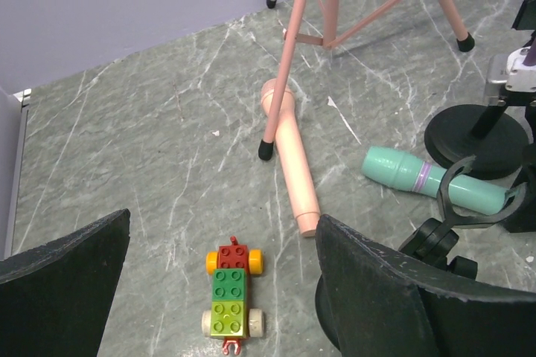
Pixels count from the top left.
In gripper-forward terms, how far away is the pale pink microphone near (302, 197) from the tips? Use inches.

about 5.6 inches

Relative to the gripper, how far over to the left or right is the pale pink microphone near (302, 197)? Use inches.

right 3.3 inches

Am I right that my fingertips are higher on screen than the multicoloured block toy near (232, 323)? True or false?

true

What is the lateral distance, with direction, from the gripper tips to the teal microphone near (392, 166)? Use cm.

right 18.5 centimeters

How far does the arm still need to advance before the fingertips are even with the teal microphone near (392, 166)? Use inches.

about 6.5 inches

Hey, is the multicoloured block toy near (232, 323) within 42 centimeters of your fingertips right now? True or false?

true

